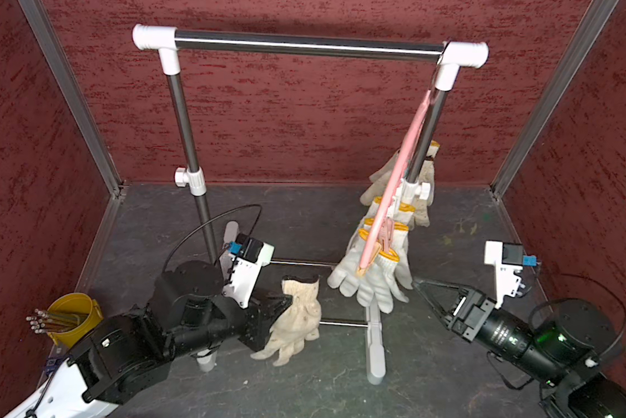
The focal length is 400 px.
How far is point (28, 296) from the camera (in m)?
0.868
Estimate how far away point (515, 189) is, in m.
1.198
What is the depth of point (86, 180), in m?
1.106
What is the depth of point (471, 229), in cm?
113.6
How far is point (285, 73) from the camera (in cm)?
97.0
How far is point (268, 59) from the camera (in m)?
0.940
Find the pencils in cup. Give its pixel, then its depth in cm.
(41, 322), 75.4 cm
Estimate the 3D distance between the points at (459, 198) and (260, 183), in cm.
61.1
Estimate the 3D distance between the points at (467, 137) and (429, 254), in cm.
34.8
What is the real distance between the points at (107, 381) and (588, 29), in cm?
111.8
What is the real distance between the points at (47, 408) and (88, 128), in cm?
85.1
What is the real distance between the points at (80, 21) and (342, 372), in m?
0.963
